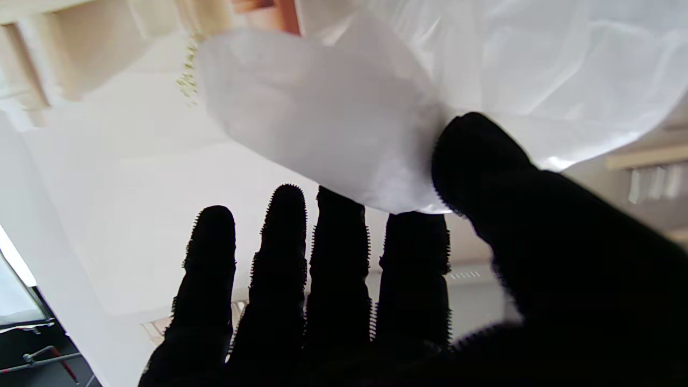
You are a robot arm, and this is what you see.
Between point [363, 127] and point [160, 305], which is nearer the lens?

Point [363, 127] is nearer.

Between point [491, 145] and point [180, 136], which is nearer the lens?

Point [491, 145] is nearer.

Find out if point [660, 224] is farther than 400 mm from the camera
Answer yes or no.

yes

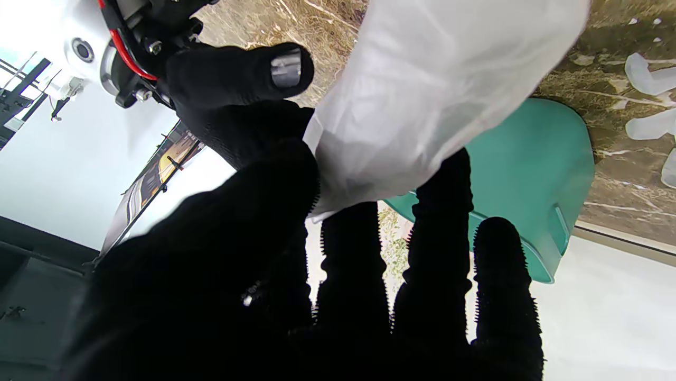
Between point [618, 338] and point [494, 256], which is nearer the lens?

Point [494, 256] is nearer.

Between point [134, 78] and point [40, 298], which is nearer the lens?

Point [134, 78] is nearer.

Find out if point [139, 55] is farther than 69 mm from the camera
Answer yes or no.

yes

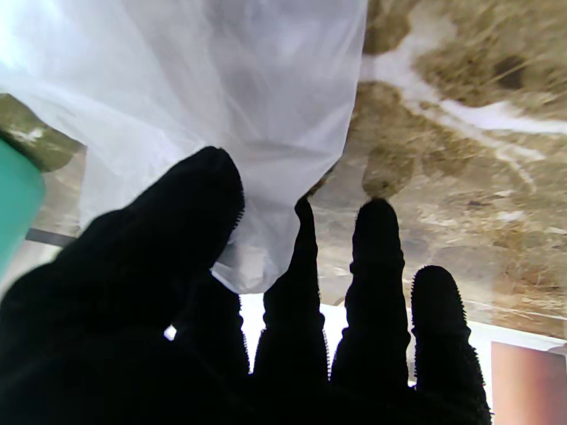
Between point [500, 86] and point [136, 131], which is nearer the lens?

Point [500, 86] is nearer.

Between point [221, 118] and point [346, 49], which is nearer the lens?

Point [346, 49] is nearer.

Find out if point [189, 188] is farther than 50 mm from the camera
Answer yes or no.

yes

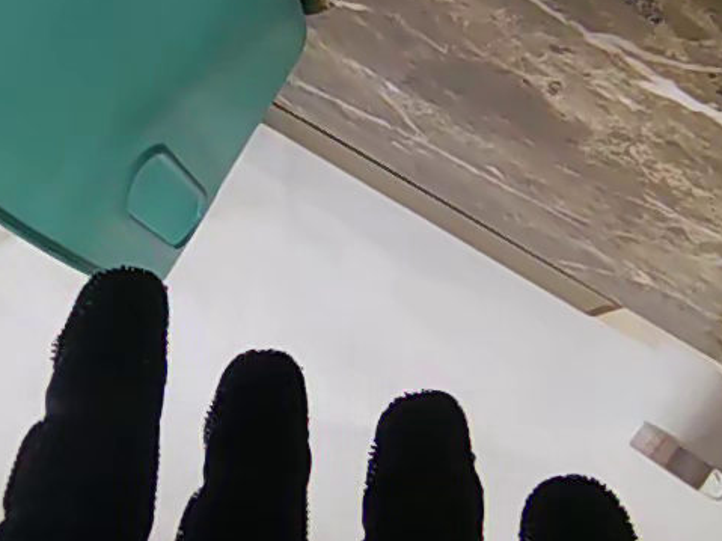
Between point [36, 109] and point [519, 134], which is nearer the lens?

Point [36, 109] is nearer.

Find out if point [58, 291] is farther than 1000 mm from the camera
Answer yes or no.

no

